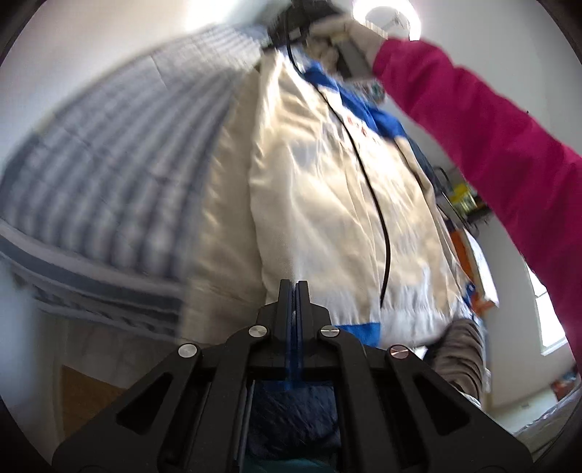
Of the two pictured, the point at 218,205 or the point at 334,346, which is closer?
the point at 334,346

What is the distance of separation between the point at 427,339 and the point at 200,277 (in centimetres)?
36.5

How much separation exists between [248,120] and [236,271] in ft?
0.672

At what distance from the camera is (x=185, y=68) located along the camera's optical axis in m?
0.246

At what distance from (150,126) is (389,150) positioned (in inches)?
24.16

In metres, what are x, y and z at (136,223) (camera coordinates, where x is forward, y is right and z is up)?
(0.138, -0.117, 0.006)

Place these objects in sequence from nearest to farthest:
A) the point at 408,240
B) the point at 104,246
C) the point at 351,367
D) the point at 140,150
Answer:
1. the point at 351,367
2. the point at 104,246
3. the point at 140,150
4. the point at 408,240

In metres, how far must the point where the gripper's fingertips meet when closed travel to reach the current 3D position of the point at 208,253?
0.075

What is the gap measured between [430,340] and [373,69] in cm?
44.3

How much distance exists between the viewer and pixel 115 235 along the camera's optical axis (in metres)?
0.126

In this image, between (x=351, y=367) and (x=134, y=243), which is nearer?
(x=351, y=367)

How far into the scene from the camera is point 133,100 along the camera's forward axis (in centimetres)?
17.2

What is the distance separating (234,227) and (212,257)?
0.113ft

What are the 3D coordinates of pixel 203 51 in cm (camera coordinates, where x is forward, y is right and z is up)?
(29.3, -16.6, 34.2)

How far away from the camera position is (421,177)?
0.578 metres

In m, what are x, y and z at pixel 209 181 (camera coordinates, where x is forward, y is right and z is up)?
(0.195, -0.077, 0.047)

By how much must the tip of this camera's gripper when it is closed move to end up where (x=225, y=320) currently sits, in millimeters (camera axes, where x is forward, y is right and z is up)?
(20, -48, -31)

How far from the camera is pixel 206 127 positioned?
0.731 feet

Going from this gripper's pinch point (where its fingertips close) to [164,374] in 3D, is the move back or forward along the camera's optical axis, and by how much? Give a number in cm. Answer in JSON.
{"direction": "back", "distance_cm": 7.5}

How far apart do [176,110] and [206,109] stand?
0.043 metres

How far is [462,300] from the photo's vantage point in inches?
17.28

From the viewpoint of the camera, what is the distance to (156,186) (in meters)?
0.159

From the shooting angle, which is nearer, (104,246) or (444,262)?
(104,246)

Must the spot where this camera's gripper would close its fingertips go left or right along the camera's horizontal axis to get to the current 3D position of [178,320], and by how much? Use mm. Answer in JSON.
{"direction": "left", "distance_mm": 79}

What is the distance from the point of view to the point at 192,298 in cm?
14.4

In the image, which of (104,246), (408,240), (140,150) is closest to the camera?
(104,246)

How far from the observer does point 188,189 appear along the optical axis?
0.178m
